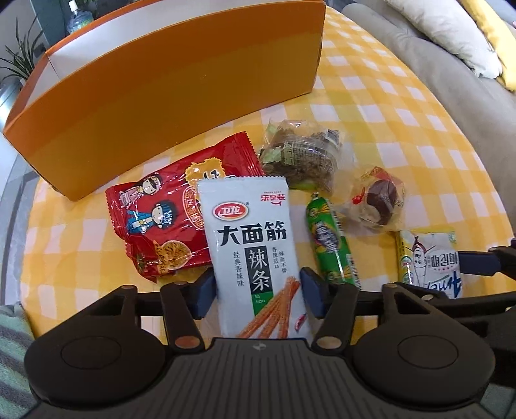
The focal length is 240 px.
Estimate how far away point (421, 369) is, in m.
0.041
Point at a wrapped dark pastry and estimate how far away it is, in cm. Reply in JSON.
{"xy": [377, 202], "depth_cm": 16.1}
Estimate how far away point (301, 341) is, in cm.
6.2
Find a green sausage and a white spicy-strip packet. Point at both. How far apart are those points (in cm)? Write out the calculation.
Green sausage: at (332, 245), depth ≈ 15.0 cm
White spicy-strip packet: at (251, 245), depth ≈ 13.5 cm
Difference in the image plane ≈ 5.1 cm
Depth difference = 15.0 − 13.5 = 1.5 cm
Distance = √(difference in the image plane² + depth difference²) = √(5.1² + 1.5²) = 5.3 cm
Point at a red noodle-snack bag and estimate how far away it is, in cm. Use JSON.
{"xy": [155, 219], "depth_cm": 15.1}
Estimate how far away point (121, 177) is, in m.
0.199
